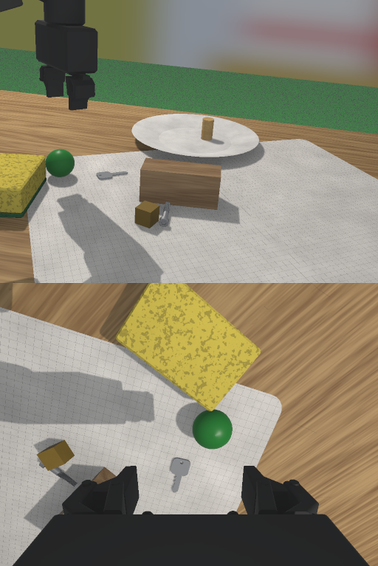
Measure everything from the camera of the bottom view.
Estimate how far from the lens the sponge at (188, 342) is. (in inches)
7.5
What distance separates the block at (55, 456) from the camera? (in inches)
9.6
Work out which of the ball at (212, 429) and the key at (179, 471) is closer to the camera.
ball
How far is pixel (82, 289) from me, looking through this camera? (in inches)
8.4
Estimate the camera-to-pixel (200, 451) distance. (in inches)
10.4
